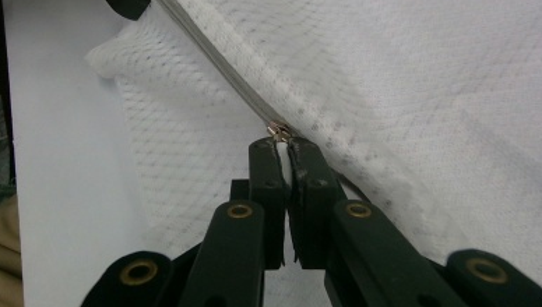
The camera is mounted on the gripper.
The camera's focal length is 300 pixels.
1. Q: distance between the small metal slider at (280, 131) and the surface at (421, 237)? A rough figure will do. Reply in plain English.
The segment joining the small metal slider at (280, 131) and the surface at (421, 237) has a length of 6 cm.
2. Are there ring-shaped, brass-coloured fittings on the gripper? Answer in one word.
Yes
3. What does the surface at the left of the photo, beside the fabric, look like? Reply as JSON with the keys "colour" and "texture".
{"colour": "white", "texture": "smooth"}
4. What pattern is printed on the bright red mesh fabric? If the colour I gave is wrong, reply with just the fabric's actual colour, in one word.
White
